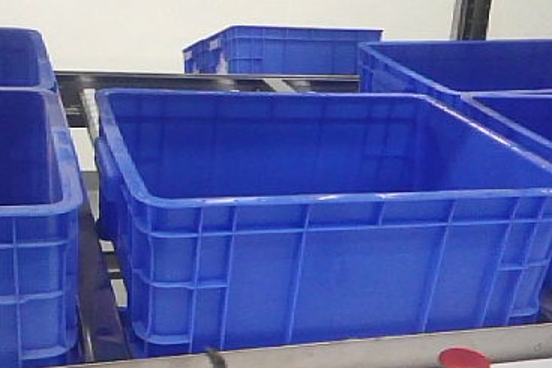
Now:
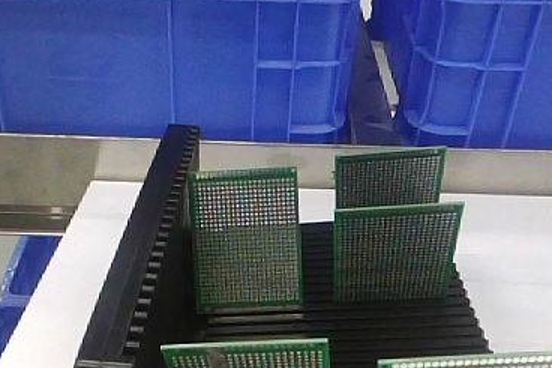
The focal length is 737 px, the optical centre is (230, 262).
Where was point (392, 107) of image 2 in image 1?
[124, 313]
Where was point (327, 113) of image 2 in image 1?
[58, 335]
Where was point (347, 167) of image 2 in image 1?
out of view
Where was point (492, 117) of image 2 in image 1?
[208, 324]
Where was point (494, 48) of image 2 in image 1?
[199, 270]
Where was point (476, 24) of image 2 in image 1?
[180, 253]
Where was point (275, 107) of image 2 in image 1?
[3, 337]
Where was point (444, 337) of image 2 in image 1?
out of view
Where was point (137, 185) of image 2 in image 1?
out of view
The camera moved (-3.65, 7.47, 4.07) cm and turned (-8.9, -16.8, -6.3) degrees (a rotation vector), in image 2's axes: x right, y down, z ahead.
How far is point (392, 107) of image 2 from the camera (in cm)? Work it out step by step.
In image 1: (124, 313)
Lens distortion: small
Corrected for the turn = (124, 313) rotated by (8.9, 16.8, 6.3) degrees = (343, 198)
Disparity in y = 198 - 107 = 91 px
Pixels from centre = 198 - 262 = -64 px
Depth = (focal length * move down - pixels from centre * move ahead) / disparity = (737 * 7.47 - (-64) * 4.07) / 91 = (5505.39 - (-260.48)) / 91 = 5765.87 / 91 = 63.4 cm
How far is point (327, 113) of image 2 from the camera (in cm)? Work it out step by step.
In image 1: (58, 335)
Lens distortion: small
Corrected for the turn = (58, 335) rotated by (8.9, 16.8, 6.3) degrees = (277, 212)
Disparity in y = 212 - 113 = 99 px
Pixels from centre = 212 - 262 = -50 px
Depth = (focal length * move down - pixels from centre * move ahead) / disparity = (737 * 7.47 - (-50) * 4.07) / 99 = (5505.39 - (-203.5)) / 99 = 5708.89 / 99 = 57.7 cm
